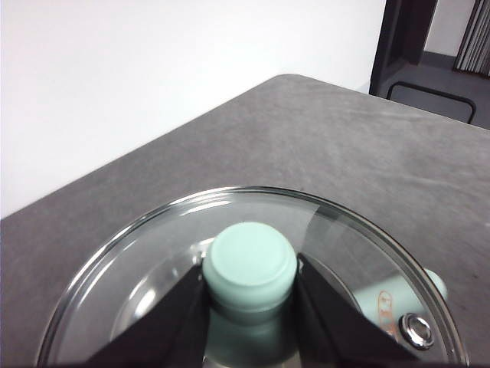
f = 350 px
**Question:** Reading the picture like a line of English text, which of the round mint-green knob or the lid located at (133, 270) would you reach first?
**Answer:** the lid

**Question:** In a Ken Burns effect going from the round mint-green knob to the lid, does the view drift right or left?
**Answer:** left

